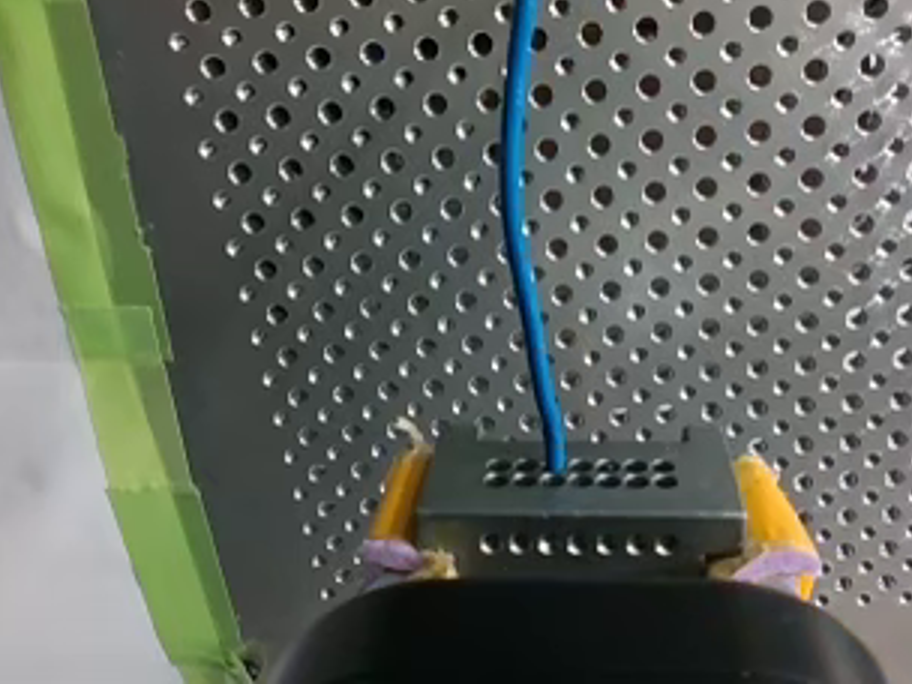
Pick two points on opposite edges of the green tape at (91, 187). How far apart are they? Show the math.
True size ≈ 4.2 cm
Opposite edges: (69, 333), (159, 309)
Size in the image = √((159 - 69)² + (333 - 309)²) = 93 px
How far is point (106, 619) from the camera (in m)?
0.465
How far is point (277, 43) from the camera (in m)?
0.333
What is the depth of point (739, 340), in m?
0.381
